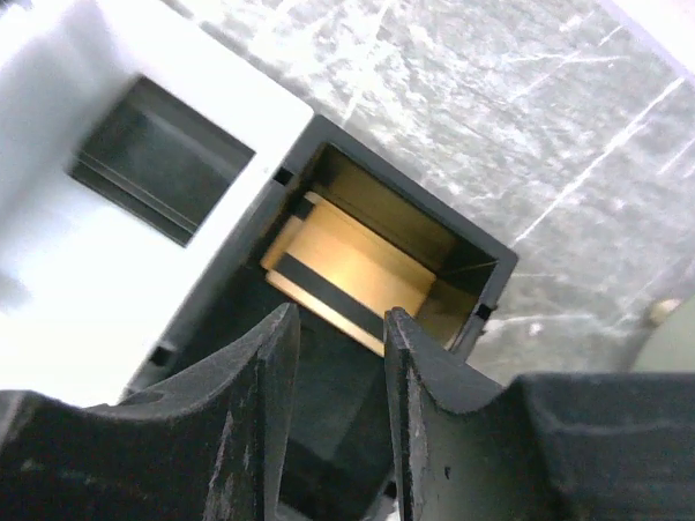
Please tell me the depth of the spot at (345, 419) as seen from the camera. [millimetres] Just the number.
267
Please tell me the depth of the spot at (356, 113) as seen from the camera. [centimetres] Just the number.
29.5
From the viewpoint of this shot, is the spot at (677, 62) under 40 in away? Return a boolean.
true
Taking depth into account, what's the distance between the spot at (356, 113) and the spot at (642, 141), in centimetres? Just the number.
23.2
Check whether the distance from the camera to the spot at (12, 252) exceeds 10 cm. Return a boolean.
true
